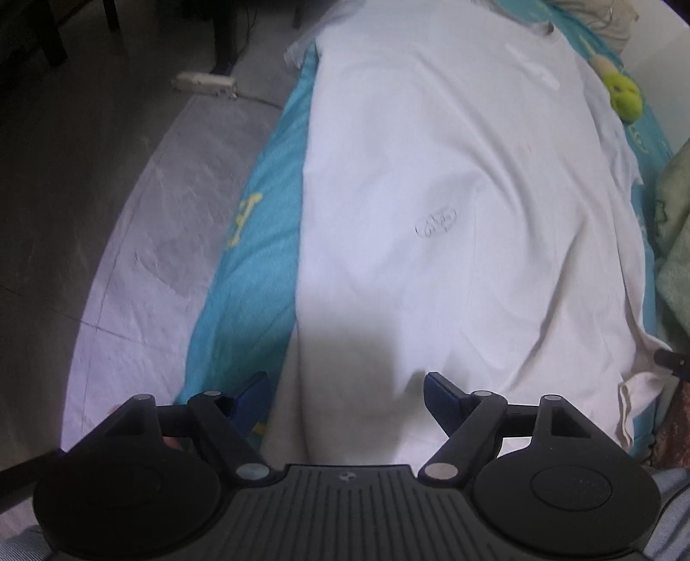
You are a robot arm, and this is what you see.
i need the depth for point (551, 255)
around 236 millimetres
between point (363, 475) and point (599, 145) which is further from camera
point (599, 145)
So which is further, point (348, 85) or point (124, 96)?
point (124, 96)
